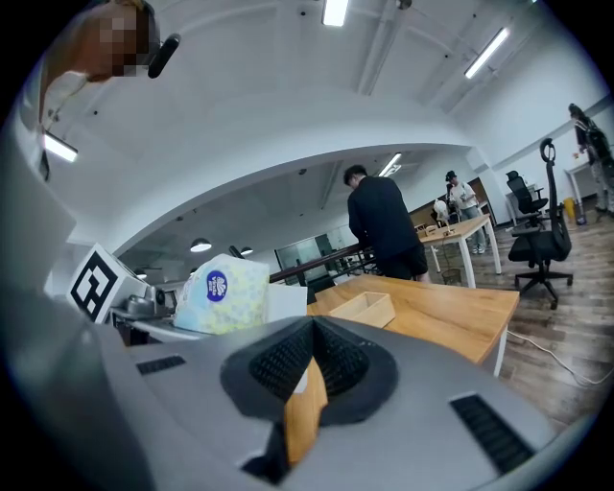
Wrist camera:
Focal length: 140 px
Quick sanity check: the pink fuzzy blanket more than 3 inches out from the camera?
I can't tell, because I don't see any pink fuzzy blanket.

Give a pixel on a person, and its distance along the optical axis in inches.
(384, 225), 42.1 inches

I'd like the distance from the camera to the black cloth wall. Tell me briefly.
This photo doesn't show any black cloth wall.

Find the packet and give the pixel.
(223, 296)

